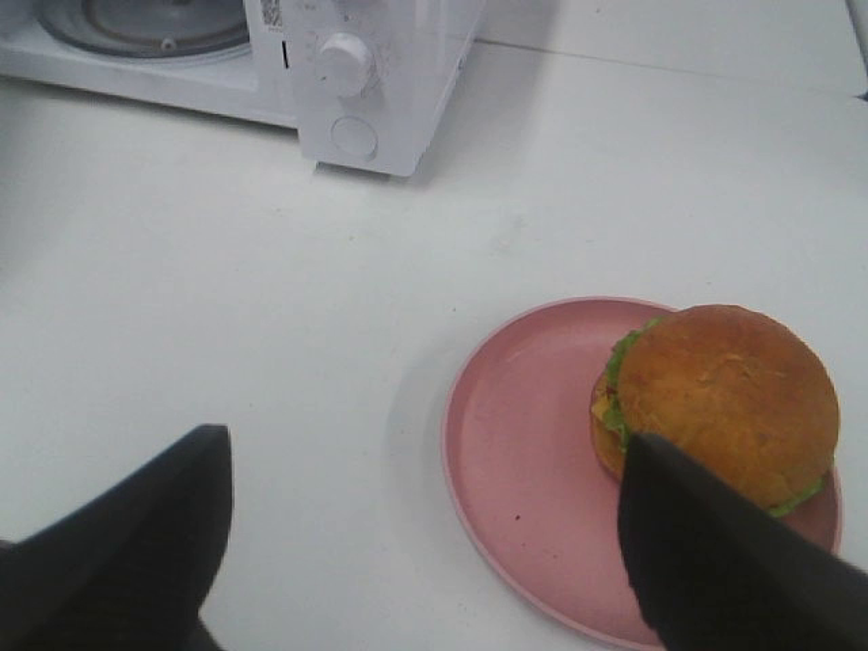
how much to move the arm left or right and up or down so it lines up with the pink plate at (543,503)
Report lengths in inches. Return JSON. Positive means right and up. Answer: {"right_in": 2.4, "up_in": -6.3}
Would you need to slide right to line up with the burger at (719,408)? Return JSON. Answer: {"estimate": true}
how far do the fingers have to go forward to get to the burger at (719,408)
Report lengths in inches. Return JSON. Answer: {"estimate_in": 5.9}
